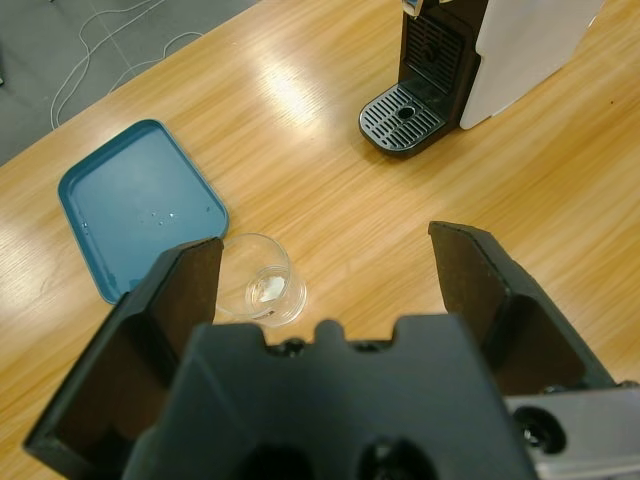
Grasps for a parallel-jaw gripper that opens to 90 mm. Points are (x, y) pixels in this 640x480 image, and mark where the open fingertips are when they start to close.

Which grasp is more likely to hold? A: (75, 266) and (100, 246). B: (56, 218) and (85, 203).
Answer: B

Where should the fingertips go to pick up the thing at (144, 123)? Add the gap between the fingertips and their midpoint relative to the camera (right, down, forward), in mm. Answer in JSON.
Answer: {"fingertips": [[75, 250], [93, 236]], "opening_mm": 27, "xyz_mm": [-303, -20, 370]}

